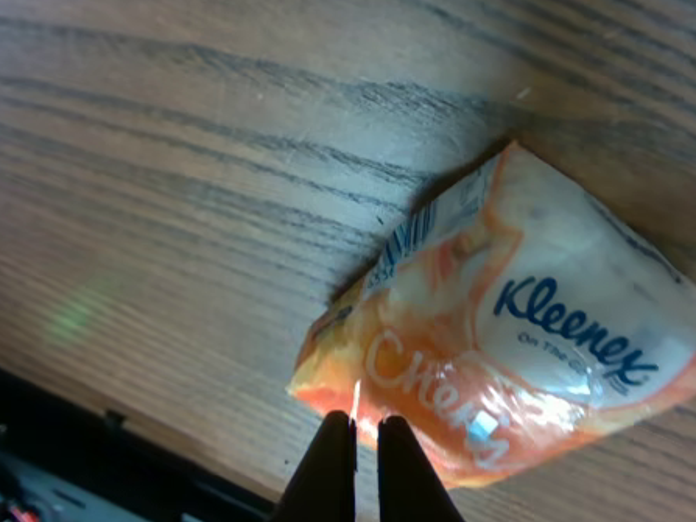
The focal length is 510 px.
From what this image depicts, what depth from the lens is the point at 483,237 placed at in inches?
3.41

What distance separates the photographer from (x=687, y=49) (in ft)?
0.252

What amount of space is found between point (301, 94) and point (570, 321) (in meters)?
0.069

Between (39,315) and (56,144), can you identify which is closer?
(56,144)

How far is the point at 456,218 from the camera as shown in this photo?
92 mm

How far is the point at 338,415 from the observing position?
0.297ft

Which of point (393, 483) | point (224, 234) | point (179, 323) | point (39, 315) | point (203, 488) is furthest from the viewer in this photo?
point (203, 488)

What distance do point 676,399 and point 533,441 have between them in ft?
0.082

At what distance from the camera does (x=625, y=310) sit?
0.078 meters

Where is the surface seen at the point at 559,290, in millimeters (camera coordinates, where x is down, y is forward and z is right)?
(5, 81, 35)

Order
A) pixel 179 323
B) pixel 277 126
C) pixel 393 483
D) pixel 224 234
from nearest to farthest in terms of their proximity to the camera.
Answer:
pixel 393 483
pixel 277 126
pixel 224 234
pixel 179 323

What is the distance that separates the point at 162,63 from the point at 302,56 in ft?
0.113

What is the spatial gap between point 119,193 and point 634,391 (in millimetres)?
133

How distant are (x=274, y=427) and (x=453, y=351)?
0.116 meters

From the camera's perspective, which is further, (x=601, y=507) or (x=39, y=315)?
(x=39, y=315)

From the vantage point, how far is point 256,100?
110 millimetres

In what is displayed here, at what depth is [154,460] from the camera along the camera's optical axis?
229 millimetres

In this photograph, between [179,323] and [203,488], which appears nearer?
[179,323]

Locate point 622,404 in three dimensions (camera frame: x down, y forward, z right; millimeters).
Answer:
(24, 81, 46)

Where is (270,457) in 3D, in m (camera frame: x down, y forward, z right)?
(0.077, 0.201, -0.030)

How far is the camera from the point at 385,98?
100 millimetres

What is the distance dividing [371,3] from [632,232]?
0.210ft

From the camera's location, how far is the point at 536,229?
0.083 m
